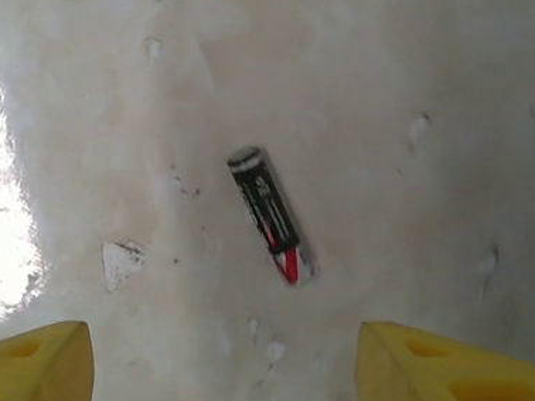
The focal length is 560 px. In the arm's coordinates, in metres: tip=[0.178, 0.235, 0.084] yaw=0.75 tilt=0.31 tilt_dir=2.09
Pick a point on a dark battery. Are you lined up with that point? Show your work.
Dark battery: pixel (248, 165)
Spot straight below the gripper: (205, 220)
Offset right in the picture ≈ 0.012 m
Offset up in the picture ≈ 0.017 m
Picture right, in the arm's axes = (cos(yaw), sin(yaw)) = (cos(0.75), sin(0.75)) = (0.732, 0.682)
Picture up, in the arm's axes = (-sin(yaw), cos(yaw)) = (-0.682, 0.732)
Move = offset right × picture right + offset up × picture up = 0.012 × (0.732, 0.682) + 0.017 × (-0.682, 0.732) = (-0.003, 0.021) m
Goal = tip + move = (0.178, 0.235) + (-0.003, 0.021) = (0.175, 0.256) m
Length of the move = √((-0.003)² + 0.021²) = 0.021 m
Lined up (within 0.02 m)? 0.021 ≥ 0.02, so no
